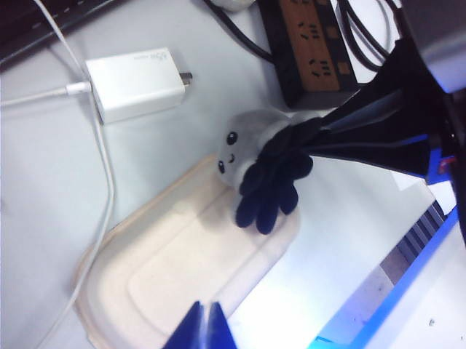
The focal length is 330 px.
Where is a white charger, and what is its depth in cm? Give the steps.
Location: (136, 83)
Opposite edges: (92, 92), (179, 72)
Span in the image = √((179 − 92)² + (92 − 72)²) = 89 px
Actual span ≈ 6.9 cm
Depth = focal length × actual span ÷ span in the image = 330 × 6.9 ÷ 89 = 25.6 cm
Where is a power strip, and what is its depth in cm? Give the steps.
Location: (311, 59)
Opposite edges: (273, 59), (343, 41)
Span in the image = √((343 − 273)² + (59 − 41)²) = 72 px
Actual span ≈ 7.5 cm
Depth = focal length × actual span ÷ span in the image = 330 × 7.5 ÷ 72 = 34.4 cm
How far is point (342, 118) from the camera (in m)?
0.210
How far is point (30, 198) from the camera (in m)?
0.241
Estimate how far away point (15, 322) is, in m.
0.219
